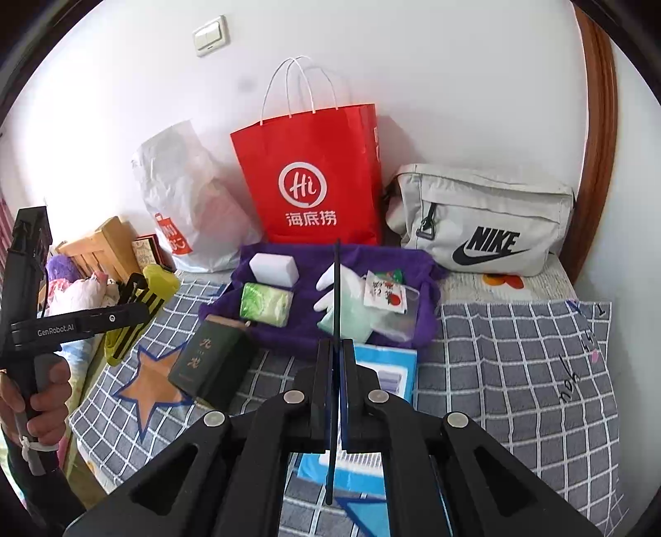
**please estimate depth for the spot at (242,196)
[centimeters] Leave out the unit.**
57

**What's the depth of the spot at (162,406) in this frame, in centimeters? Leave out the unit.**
29

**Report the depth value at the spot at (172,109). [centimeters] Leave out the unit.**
43

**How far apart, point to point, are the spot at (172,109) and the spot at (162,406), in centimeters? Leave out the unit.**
66

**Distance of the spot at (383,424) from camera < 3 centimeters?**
no

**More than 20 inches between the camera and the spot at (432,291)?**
no

